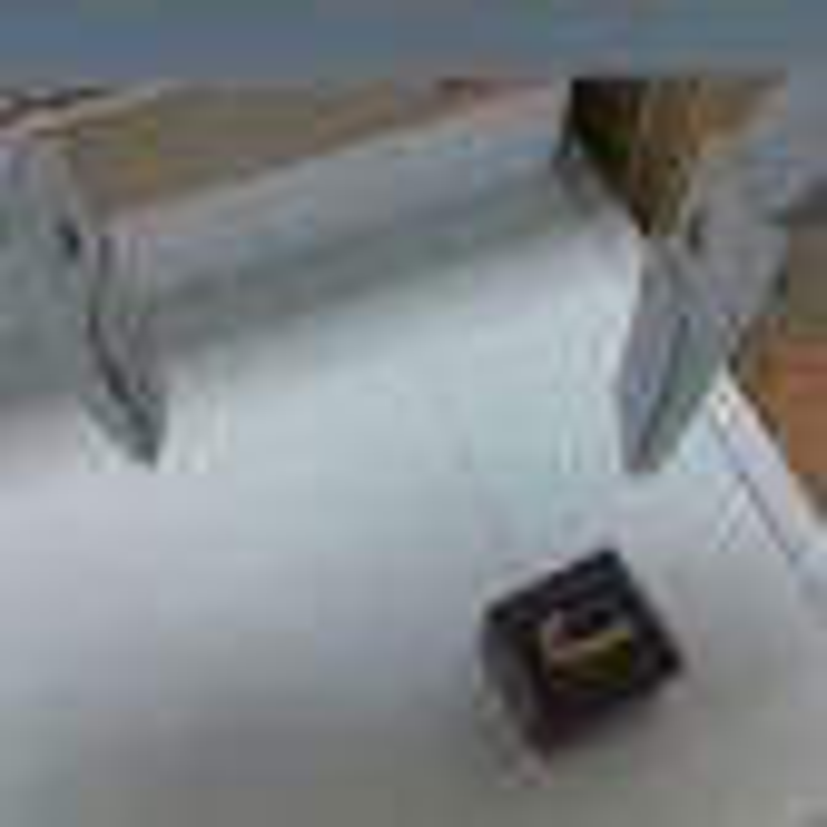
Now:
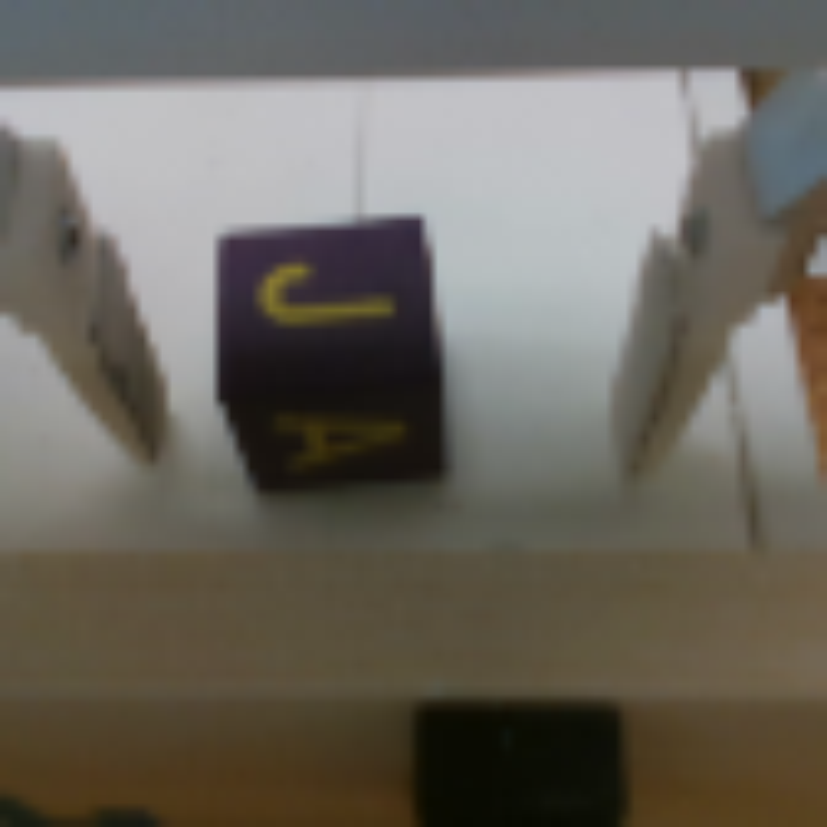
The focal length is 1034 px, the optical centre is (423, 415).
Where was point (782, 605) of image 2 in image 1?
out of view
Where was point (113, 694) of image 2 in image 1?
out of view
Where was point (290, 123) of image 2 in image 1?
[400, 444]
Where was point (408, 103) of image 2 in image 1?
[477, 400]
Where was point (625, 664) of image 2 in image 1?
out of view
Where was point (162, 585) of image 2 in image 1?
out of view
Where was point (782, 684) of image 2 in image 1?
out of view
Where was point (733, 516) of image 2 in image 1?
out of view
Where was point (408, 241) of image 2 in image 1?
[616, 570]
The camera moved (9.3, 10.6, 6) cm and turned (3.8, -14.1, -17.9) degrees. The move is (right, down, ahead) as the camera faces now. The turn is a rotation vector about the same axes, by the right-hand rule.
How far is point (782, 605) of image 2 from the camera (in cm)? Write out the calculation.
Same point in image 1: out of view, so can't triangulate
Depth ≈ 10.6 cm
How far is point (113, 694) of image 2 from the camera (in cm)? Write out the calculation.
Same point in image 1: out of view, so can't triangulate
Depth ≈ 10.4 cm
